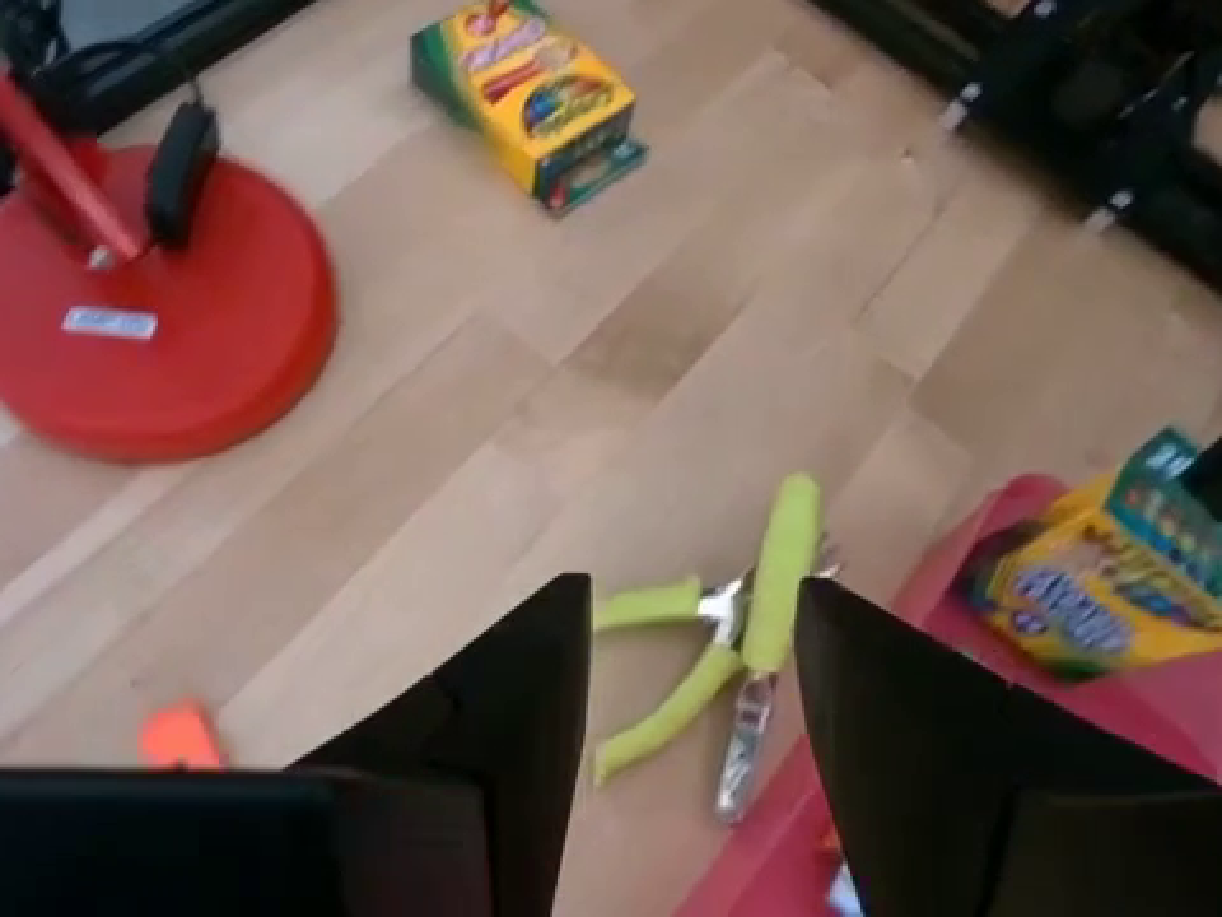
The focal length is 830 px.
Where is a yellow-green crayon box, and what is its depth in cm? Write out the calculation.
Position in the image: (1123, 584)
Endpoints: (1067, 495), (1167, 658)
Size in pixels = sqrt((1167 - 1067)^2 + (658 - 495)^2) = 191 px
Physical size: about 7.7 cm
Distance = focal length * physical size / size in pixels = 830 * 7.7 / 191 = 33.5 cm
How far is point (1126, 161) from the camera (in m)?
0.478
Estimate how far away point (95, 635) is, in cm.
31.4
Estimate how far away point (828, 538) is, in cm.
38.4
